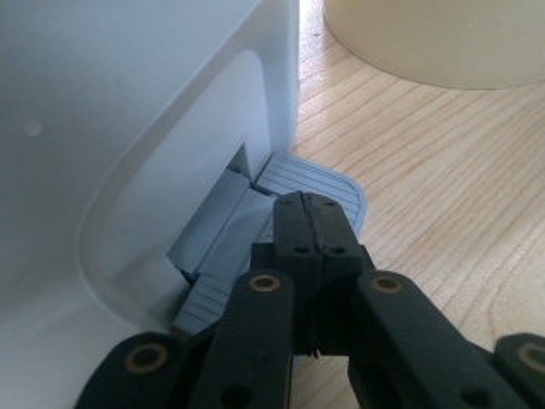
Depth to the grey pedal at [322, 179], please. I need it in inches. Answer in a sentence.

Looking through the camera, the grey pedal at [322, 179] is about 4.7 inches away.

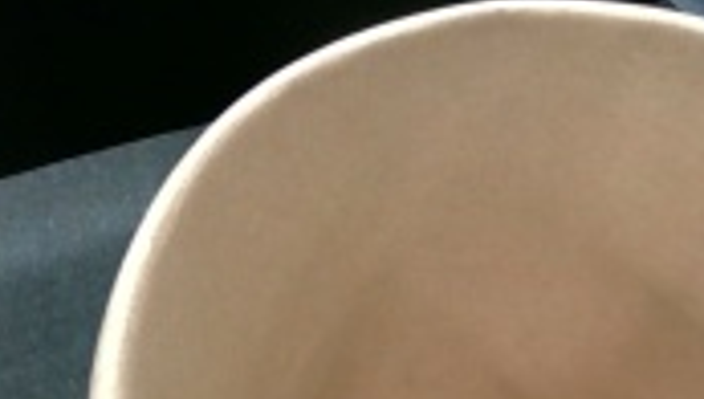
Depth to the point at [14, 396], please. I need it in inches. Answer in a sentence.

Looking through the camera, the point at [14, 396] is about 48.8 inches away.

